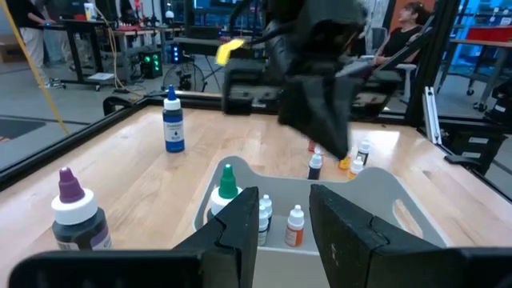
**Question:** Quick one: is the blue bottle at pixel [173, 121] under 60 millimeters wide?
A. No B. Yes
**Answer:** B.

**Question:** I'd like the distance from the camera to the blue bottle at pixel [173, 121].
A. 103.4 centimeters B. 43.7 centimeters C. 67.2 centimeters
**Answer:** B.

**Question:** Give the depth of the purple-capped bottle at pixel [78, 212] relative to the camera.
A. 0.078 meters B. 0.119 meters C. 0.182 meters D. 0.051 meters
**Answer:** C.

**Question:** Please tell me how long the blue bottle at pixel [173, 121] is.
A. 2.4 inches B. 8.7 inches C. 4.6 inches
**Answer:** C.

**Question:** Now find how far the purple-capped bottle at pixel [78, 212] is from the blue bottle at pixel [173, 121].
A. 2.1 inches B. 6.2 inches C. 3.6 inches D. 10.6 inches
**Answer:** D.

